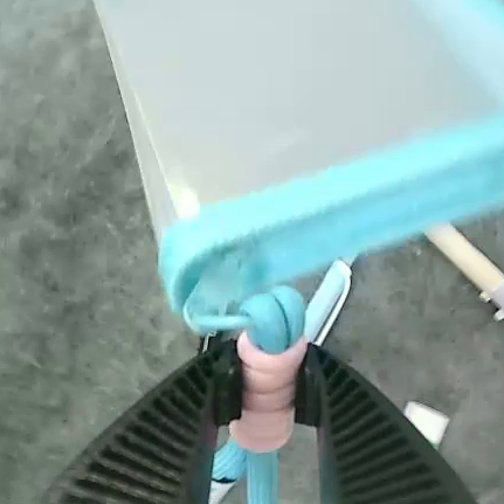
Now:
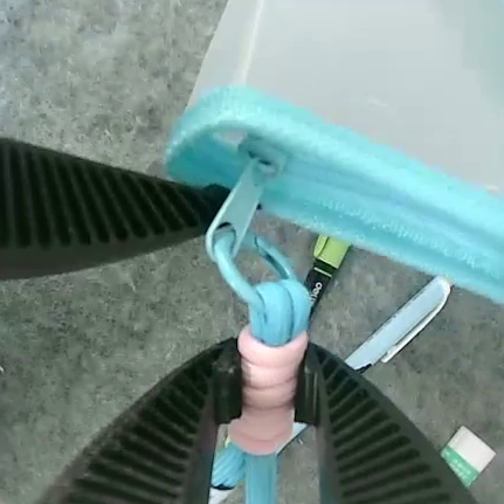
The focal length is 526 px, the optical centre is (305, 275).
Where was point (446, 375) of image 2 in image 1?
[379, 356]
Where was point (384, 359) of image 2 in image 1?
hidden
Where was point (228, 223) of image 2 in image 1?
moved
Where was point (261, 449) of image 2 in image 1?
moved
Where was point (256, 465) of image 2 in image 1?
moved
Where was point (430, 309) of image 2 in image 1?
[339, 295]
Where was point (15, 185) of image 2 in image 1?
moved
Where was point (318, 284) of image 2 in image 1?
hidden
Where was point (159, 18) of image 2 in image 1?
out of view
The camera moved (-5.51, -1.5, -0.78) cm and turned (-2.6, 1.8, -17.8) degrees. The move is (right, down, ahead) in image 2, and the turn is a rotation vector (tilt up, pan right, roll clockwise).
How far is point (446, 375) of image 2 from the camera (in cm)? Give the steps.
Same point in image 1: (379, 356)
Lens distortion: small
Without the rotation = (379, 356) rotated by (2.6, -1.8, 17.8) degrees = (338, 348)
Shift in x = 338 - 446 = -108 px
Pixels from centre = 338 - 305 = 33 px
Depth = (focal length * move right - pixels from centre * move ahead) / shift = (526 * (-5.51) - 33 * (-0.78)) / (-108) = (-2898.26 - (-25.74)) / (-108) = -2872.52 / (-108) = 26.6 cm
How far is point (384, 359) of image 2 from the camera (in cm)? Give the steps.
Same point in image 1: hidden, so can't triangulate
Estimated depth ≈ 26.0 cm
